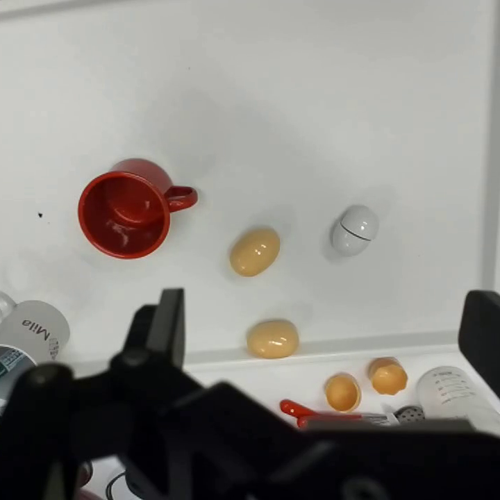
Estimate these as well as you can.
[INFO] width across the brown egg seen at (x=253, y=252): 45 mm
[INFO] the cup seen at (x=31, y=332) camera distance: 600 mm
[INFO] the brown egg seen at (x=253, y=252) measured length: 63 mm
